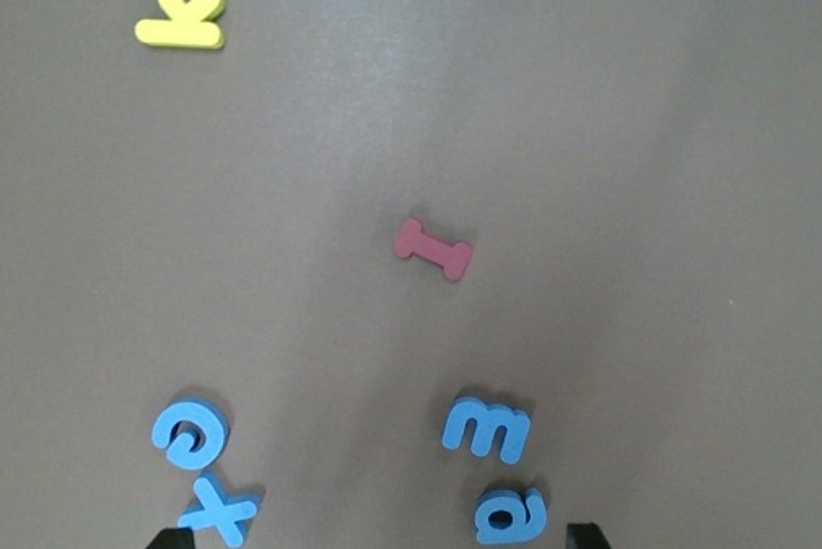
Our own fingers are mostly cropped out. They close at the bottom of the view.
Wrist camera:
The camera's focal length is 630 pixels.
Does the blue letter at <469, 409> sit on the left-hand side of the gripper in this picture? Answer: nope
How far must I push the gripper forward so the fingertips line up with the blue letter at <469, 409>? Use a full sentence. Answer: For the fingertips to be even with the blue letter at <469, 409>, the arm must advance 11.7cm.
